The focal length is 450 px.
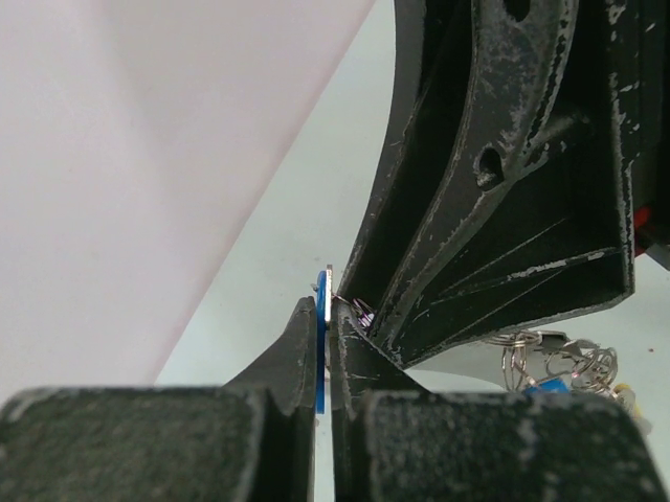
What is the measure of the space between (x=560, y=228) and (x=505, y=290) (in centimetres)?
2.4

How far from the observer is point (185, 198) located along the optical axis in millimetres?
669

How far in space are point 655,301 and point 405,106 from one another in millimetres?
313

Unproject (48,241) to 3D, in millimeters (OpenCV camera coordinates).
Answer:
(-370, -13, 576)

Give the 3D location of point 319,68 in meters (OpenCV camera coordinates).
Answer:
(-0.025, -0.299, 0.736)

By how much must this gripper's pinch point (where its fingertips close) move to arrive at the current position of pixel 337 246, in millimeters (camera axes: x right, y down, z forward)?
(6, -25, 427)

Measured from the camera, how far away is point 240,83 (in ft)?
2.176

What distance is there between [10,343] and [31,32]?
1.273ft

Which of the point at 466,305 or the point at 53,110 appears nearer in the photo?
the point at 466,305

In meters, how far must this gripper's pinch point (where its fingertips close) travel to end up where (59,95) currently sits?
0.547

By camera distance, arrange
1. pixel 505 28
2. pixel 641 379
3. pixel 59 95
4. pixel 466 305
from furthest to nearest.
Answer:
1. pixel 59 95
2. pixel 641 379
3. pixel 466 305
4. pixel 505 28

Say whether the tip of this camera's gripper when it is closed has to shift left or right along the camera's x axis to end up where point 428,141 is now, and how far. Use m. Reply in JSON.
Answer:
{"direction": "right", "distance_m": 0.029}

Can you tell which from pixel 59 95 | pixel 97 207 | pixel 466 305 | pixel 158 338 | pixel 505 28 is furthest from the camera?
pixel 158 338

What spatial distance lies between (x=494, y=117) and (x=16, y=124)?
1.968 ft

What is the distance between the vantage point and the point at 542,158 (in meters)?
0.091

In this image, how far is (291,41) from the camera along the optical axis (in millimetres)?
691

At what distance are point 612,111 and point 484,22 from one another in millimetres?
29

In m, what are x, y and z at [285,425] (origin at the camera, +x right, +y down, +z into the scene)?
(-0.005, 0.017, 0.045)

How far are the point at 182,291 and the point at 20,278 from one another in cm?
21.8

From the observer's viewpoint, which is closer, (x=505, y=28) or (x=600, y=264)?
(x=505, y=28)

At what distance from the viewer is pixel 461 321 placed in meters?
0.137

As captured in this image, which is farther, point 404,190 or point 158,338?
point 158,338

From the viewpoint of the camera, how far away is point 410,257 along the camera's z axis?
0.405 ft

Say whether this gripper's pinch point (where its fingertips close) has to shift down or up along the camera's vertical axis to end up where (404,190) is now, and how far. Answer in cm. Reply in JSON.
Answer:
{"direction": "up", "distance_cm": 3.7}

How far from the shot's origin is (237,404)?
3.4cm

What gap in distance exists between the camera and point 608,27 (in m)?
0.073

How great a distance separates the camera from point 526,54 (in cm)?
7.8
